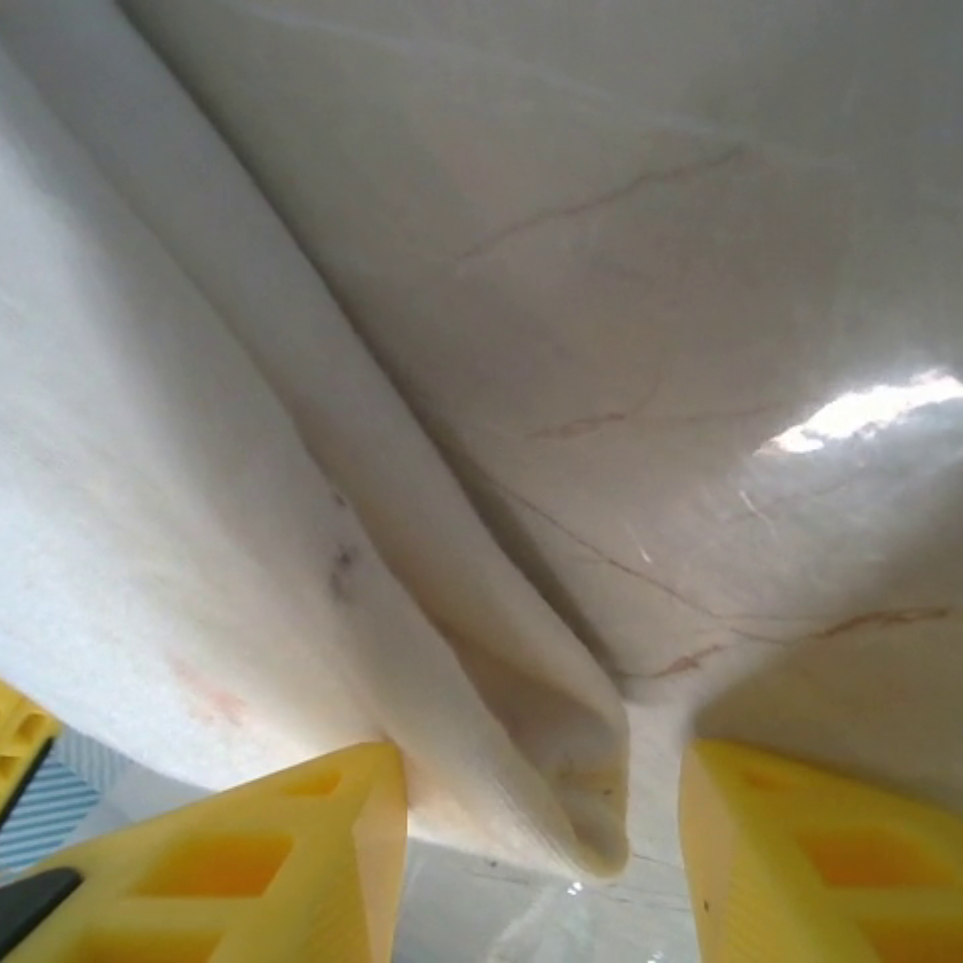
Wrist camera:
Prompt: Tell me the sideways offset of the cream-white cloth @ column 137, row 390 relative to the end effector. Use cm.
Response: About 3.5cm left, I think.

